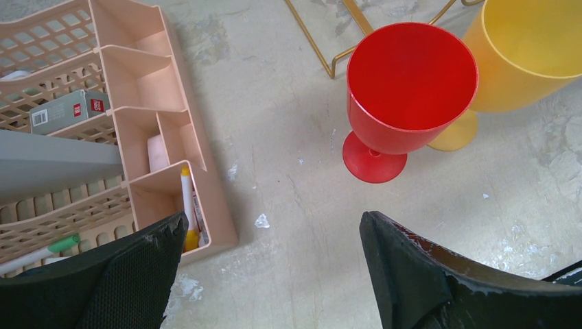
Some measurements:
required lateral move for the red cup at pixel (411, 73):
right
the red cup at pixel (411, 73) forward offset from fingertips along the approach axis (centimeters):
13
